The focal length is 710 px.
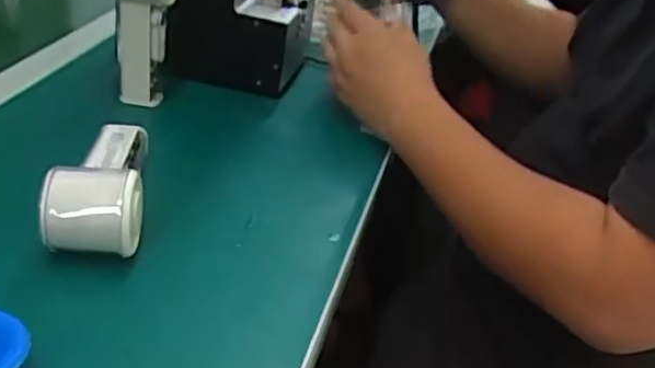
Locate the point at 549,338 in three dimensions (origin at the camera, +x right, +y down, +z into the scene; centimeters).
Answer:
(18.9, 13.4, 63.6)

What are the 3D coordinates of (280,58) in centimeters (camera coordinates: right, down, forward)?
(-4.7, -12.3, 70.1)

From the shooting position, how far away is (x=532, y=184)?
527mm

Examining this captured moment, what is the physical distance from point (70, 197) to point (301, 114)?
0.960ft

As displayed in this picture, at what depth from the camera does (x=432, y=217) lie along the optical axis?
71.9cm

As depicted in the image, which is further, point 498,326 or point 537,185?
point 498,326

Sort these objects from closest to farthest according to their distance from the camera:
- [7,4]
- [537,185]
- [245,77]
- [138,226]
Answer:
[138,226] → [537,185] → [245,77] → [7,4]

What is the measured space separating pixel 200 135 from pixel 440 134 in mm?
207

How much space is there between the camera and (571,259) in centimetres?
51.1

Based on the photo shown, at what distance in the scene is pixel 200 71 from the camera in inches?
27.09

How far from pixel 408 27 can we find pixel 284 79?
13.4 cm

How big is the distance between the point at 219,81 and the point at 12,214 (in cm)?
28.5

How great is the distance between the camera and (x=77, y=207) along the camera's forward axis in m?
0.43

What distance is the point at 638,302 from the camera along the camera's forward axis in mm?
499

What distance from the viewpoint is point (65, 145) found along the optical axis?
1.726ft

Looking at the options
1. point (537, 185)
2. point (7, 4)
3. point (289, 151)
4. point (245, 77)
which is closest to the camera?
point (537, 185)

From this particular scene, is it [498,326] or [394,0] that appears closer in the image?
[498,326]

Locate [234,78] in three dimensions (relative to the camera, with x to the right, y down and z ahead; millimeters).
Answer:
(-93, -105, 703)

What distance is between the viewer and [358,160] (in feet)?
2.05

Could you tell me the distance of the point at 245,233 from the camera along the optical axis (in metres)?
0.51

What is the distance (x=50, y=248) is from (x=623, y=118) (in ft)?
1.44

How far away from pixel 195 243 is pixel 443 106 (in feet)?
0.74

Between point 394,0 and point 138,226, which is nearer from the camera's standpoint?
point 138,226
